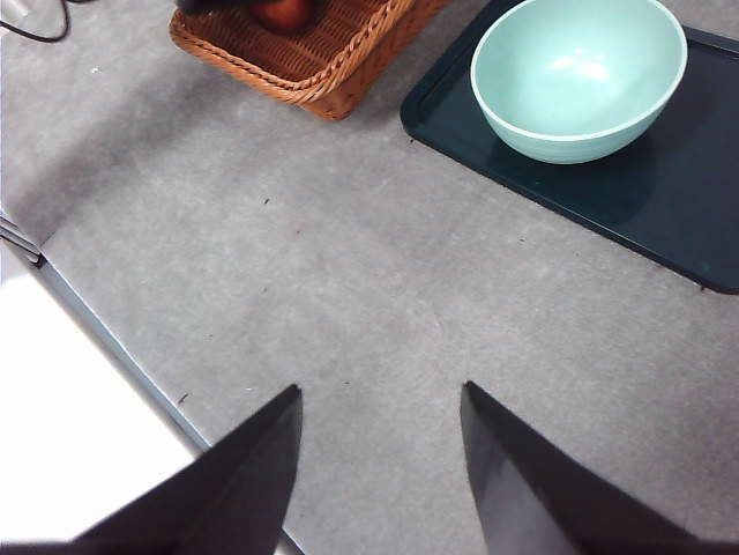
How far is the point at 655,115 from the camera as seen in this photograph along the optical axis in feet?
0.954

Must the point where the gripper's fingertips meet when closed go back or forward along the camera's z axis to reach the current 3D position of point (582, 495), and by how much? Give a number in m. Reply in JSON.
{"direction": "back", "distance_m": 0.048}

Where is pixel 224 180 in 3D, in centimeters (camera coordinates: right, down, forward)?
(-12.7, -7.9, 43.1)

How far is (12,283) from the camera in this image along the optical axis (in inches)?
17.85

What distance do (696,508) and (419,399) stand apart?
0.147 meters

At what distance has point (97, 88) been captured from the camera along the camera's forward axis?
1.753 ft

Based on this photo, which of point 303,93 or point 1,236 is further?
point 1,236

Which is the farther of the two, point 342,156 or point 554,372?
point 342,156

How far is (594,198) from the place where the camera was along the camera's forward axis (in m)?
0.330

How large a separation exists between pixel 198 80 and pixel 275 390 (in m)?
0.319

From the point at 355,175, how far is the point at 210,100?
18.0 centimetres

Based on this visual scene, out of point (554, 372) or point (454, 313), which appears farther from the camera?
point (454, 313)

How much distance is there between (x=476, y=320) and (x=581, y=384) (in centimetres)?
6.9

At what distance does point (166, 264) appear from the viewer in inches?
16.16

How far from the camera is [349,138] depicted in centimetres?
41.2

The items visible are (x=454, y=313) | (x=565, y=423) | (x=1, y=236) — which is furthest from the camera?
(x=1, y=236)

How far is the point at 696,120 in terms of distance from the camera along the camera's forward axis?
0.333m

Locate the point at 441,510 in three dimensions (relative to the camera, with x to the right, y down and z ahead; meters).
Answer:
(0.034, 0.127, 0.283)

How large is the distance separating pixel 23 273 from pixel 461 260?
380mm

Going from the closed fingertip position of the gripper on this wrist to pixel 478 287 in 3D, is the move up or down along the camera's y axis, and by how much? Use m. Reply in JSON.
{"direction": "up", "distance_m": 0.022}

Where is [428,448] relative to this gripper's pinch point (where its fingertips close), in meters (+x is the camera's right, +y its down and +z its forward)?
(0.028, 0.069, 0.175)

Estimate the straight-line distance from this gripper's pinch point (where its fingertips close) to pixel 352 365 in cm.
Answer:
21.0

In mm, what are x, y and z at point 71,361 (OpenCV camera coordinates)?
(-234, 65, 399)

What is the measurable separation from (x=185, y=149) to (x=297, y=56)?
0.419 feet

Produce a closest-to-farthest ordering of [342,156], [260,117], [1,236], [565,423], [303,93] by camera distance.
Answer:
[565,423], [303,93], [342,156], [260,117], [1,236]

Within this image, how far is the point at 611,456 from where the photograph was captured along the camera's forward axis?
0.889ft

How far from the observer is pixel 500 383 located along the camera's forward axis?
0.989 ft
